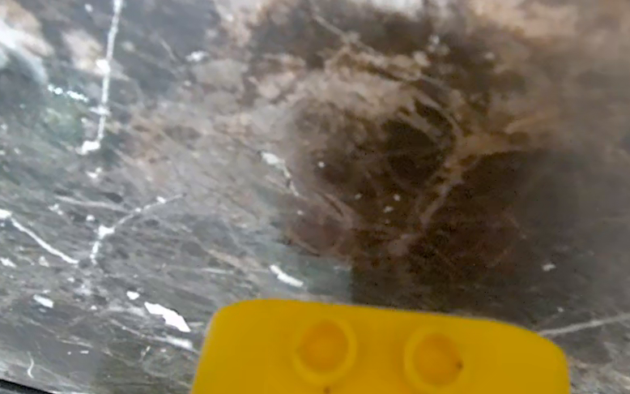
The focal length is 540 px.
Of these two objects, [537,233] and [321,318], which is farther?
[537,233]

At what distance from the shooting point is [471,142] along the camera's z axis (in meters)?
0.09

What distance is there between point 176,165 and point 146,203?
1.7cm

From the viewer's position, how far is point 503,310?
0.13 metres

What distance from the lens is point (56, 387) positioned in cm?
23.8

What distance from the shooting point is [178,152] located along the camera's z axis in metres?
0.11

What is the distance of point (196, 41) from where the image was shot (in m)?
0.09

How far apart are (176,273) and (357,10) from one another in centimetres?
9.1

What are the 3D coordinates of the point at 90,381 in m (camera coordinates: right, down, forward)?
(-0.084, 0.064, 0.223)

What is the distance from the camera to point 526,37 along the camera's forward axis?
0.07m

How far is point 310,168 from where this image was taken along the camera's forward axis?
105mm

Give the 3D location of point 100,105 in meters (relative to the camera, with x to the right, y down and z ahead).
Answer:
(-0.039, -0.016, 0.103)

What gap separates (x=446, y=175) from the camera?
99 millimetres

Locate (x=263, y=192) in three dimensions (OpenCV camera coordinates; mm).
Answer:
(-10, -1, 113)

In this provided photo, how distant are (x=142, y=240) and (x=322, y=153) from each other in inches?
2.29

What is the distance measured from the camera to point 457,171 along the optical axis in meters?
0.10

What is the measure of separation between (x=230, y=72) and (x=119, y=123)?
2.8 cm

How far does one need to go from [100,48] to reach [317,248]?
0.06 m
